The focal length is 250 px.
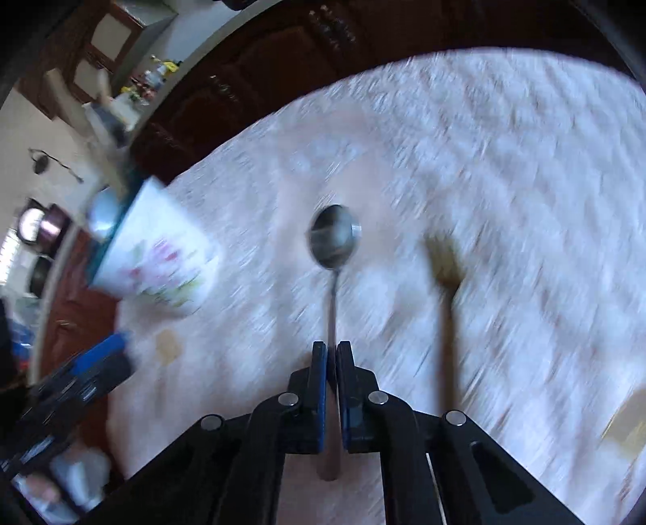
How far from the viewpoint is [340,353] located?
0.111m

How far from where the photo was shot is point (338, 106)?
0.560 feet

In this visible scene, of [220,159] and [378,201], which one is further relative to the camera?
[220,159]

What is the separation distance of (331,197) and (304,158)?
0.050 meters

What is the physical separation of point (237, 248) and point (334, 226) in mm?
112

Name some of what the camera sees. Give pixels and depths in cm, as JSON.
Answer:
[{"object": "metal spoon", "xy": [334, 236], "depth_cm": 15.8}, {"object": "holder", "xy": [158, 259], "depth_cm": 16.2}, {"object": "gold-coloured fork", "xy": [446, 263], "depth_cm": 13.2}]

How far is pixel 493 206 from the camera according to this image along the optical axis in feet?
0.409

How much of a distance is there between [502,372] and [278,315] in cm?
14.9

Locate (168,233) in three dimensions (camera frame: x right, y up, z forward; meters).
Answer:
(-0.126, 0.043, 0.167)

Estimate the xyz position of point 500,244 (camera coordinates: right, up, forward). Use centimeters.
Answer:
(10.2, 2.6, 11.8)

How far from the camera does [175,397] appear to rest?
0.208 meters

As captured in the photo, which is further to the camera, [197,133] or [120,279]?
[197,133]

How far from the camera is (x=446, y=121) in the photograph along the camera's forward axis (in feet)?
0.450

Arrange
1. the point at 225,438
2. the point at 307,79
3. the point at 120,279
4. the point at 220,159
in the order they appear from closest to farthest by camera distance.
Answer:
the point at 225,438
the point at 120,279
the point at 220,159
the point at 307,79

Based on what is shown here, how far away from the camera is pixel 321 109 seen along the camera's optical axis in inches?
7.05

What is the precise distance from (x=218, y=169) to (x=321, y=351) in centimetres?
24.8

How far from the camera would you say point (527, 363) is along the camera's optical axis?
0.293 feet

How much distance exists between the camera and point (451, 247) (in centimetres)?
13.3
